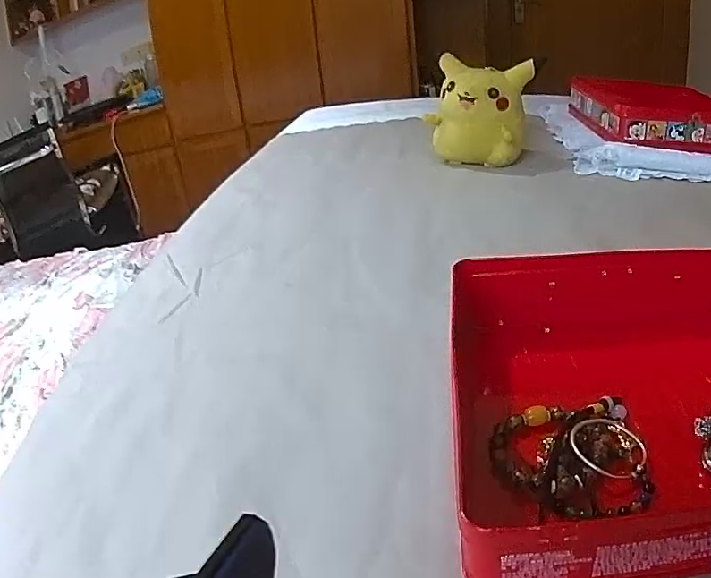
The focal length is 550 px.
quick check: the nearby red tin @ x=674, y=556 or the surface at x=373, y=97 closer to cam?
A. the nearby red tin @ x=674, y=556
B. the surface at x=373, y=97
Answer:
A.
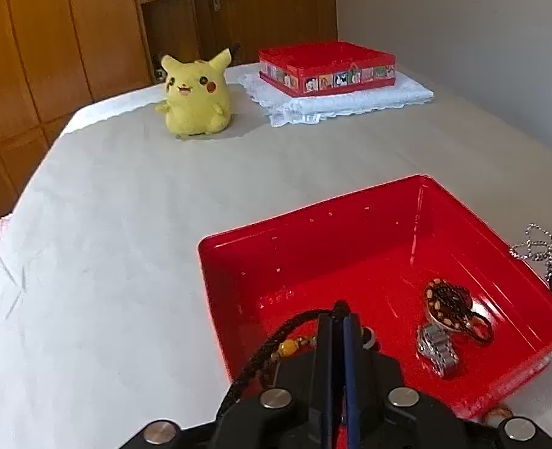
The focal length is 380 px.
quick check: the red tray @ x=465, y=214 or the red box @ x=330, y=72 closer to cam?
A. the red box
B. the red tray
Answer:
B.
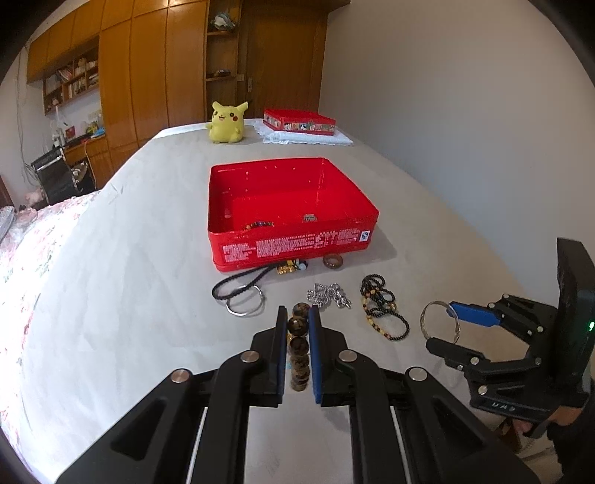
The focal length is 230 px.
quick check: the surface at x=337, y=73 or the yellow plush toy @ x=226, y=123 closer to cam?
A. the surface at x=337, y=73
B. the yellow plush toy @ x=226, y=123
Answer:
B.
